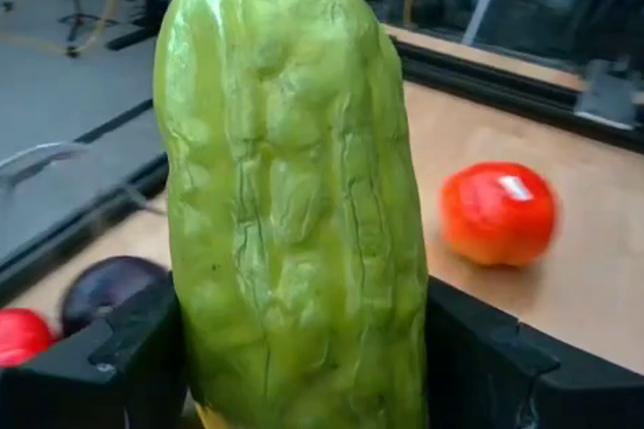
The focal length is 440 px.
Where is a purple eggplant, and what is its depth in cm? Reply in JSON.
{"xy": [120, 276], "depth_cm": 22.9}
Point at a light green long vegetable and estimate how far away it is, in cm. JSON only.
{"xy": [299, 249], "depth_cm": 7.2}
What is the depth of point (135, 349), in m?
0.065
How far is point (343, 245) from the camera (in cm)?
7.2
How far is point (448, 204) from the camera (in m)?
0.322
